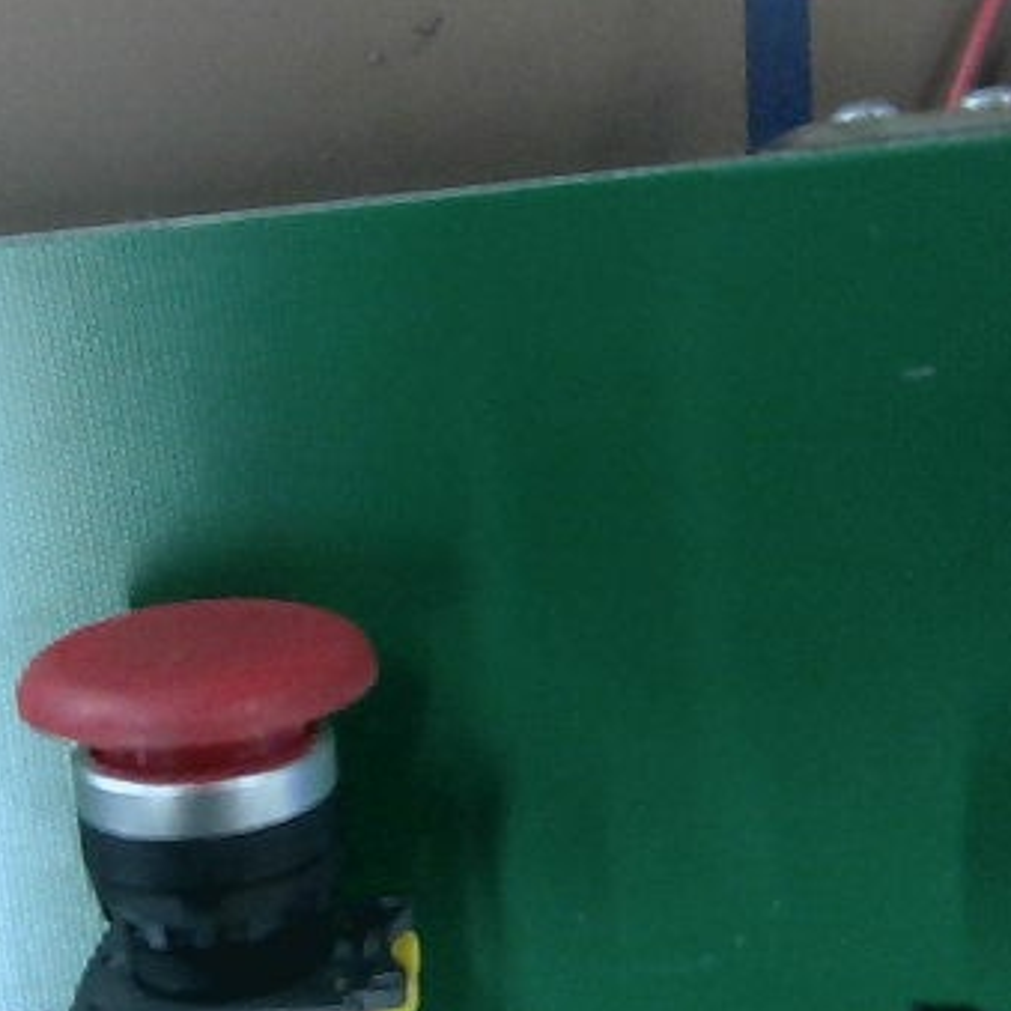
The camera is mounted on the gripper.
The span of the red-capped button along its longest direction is 37 mm.
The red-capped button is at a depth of 142 mm.
